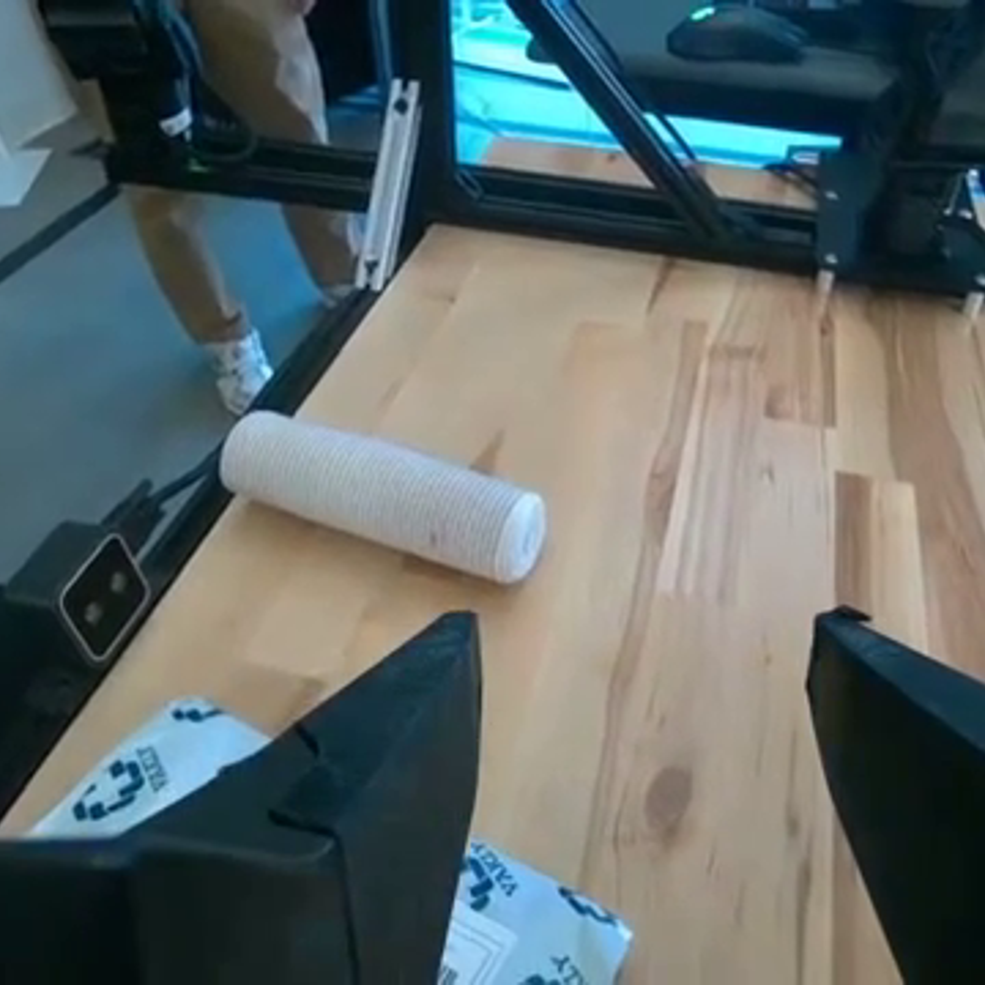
The straight-line distance between the gripper tips and the white roll at (348,480) is 34.1 cm.
